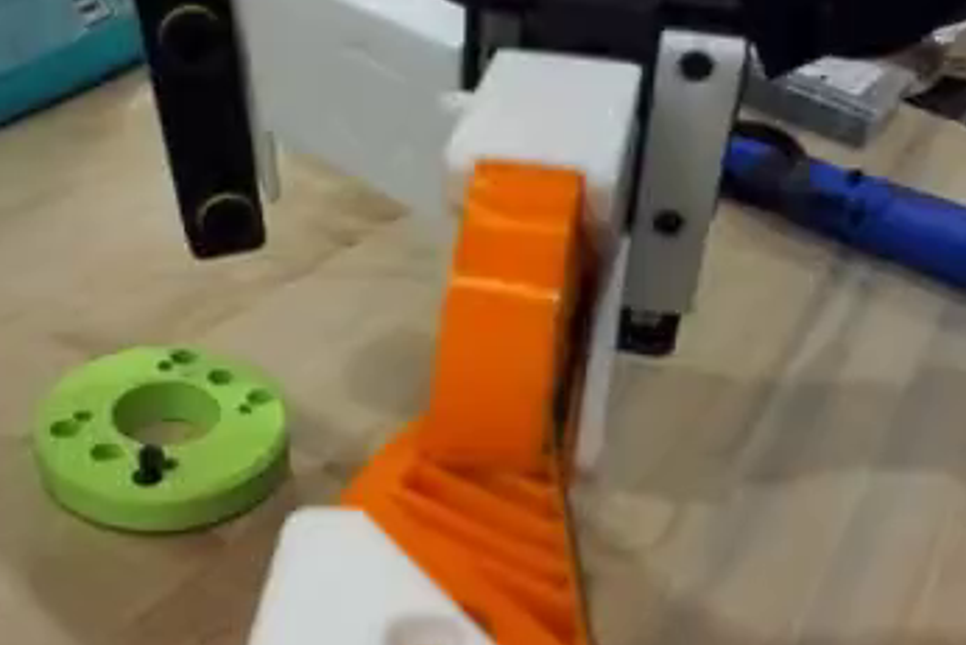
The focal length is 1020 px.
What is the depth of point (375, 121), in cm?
28.8
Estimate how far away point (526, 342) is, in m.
0.140
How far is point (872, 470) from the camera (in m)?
0.468
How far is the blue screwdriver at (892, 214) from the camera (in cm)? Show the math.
Physical size ≈ 4.3 cm
Endpoints: (876, 254), (903, 187)
Apparent size = √((903 - 876)² + (254 - 187)²) = 72 px
Depth = focal length · physical size / apparent size = 1020 · 4.3 / 72 = 60.9 cm
